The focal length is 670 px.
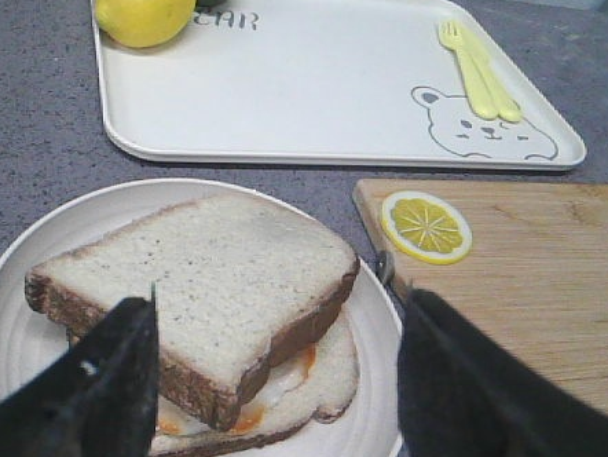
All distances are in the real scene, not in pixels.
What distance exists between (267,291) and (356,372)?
6.5 cm

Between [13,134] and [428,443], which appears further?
[13,134]

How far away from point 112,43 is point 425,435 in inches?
17.97

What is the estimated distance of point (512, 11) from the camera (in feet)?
2.47

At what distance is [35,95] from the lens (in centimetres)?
43.3

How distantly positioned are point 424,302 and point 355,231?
0.32m

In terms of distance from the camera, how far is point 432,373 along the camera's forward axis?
3.94 inches

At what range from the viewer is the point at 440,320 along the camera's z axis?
10.2 centimetres

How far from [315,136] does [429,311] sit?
383 mm

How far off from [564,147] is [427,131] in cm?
11.9

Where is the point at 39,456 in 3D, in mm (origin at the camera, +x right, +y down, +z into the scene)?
(-27, 23, 70)

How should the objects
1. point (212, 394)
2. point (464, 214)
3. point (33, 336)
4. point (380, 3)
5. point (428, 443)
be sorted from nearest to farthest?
1. point (428, 443)
2. point (212, 394)
3. point (33, 336)
4. point (464, 214)
5. point (380, 3)

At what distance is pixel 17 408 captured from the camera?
78 mm

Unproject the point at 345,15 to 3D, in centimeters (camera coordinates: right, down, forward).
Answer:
(4.0, -20.2, 63.1)

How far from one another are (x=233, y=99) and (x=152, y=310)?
393 millimetres

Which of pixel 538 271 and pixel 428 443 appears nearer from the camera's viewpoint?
pixel 428 443

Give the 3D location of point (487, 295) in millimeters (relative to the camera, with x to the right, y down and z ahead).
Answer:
(104, 37, 394)

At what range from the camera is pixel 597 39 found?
756 mm

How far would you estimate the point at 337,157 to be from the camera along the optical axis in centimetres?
45.5

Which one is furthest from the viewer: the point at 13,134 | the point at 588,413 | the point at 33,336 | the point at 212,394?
the point at 13,134

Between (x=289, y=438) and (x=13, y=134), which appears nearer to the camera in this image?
(x=289, y=438)

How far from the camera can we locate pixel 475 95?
57.2 centimetres

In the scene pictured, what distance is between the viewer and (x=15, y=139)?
0.40 metres
